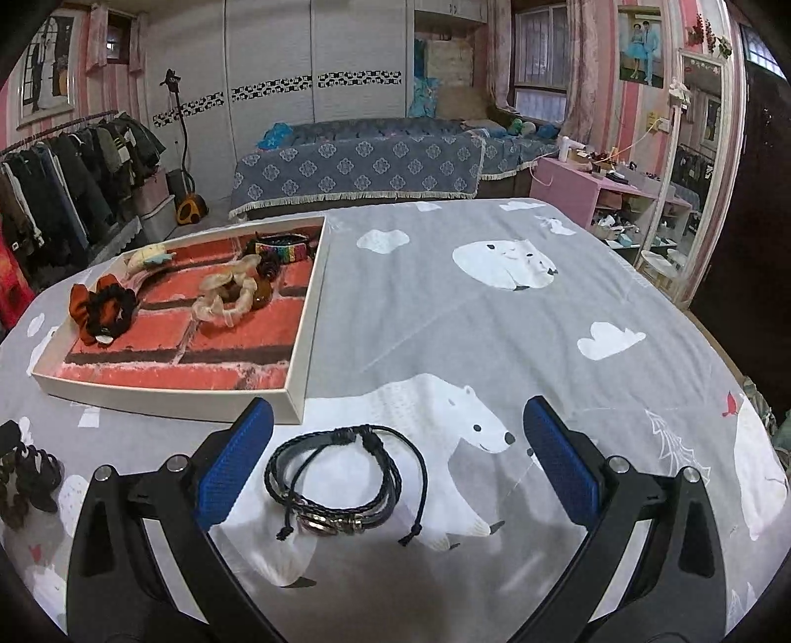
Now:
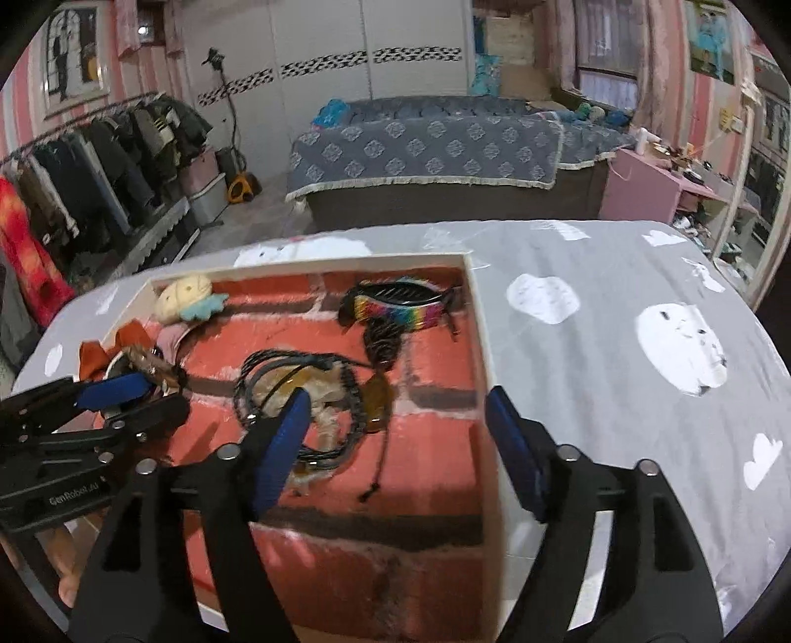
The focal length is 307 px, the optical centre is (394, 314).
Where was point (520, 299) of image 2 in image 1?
[364, 242]
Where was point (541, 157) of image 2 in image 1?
[463, 169]
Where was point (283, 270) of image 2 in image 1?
[213, 237]
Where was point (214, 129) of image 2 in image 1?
[166, 150]
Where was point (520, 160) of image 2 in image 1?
[443, 174]
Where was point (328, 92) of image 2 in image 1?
[273, 116]
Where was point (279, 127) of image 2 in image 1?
[226, 150]
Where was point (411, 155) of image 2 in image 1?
[341, 173]
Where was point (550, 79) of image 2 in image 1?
[486, 99]
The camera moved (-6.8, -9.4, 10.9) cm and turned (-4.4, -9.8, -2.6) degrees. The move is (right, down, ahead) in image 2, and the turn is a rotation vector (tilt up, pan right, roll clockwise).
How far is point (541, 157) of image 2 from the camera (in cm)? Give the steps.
Same point in image 1: (463, 169)
Lens distortion: too large to triangulate
Depth by eye ≈ 122.4 cm
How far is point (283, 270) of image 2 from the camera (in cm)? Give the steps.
Same point in image 1: (213, 237)
Lens distortion: too large to triangulate
Depth by eye ≈ 24.1 cm
